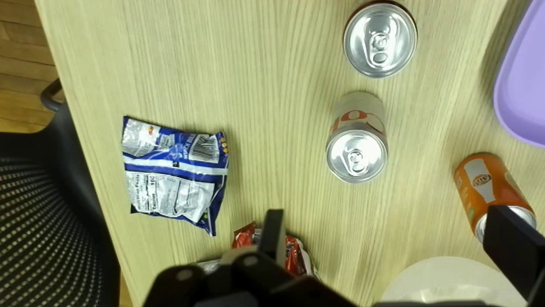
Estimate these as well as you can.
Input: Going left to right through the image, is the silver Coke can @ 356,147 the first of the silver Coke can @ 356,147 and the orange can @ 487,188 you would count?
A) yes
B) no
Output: A) yes
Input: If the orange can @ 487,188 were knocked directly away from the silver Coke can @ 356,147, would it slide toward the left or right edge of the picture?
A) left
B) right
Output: B) right
